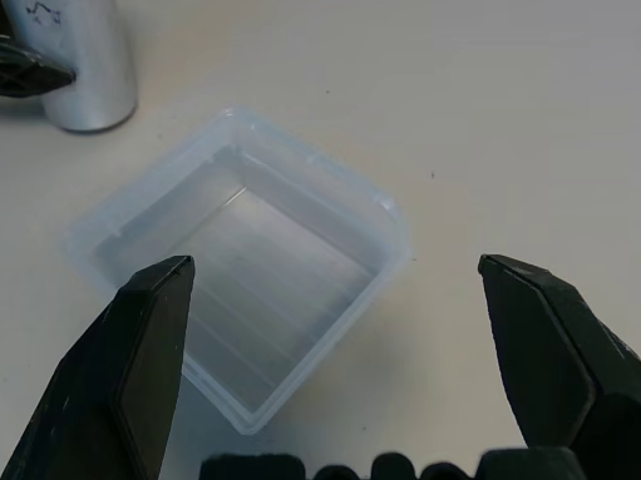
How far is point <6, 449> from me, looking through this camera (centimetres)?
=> 20.3 cm
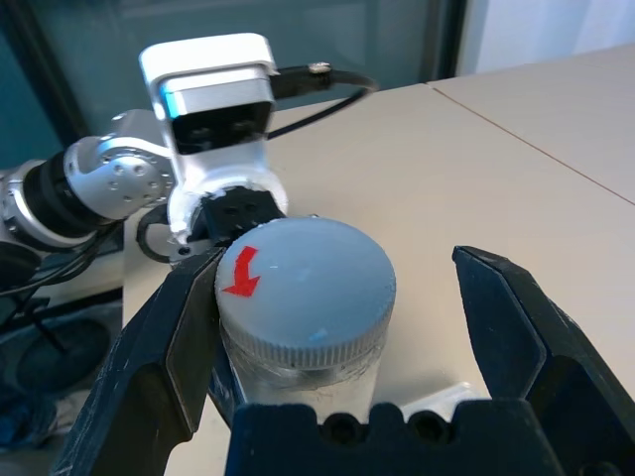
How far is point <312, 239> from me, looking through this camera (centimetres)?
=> 12.6 cm
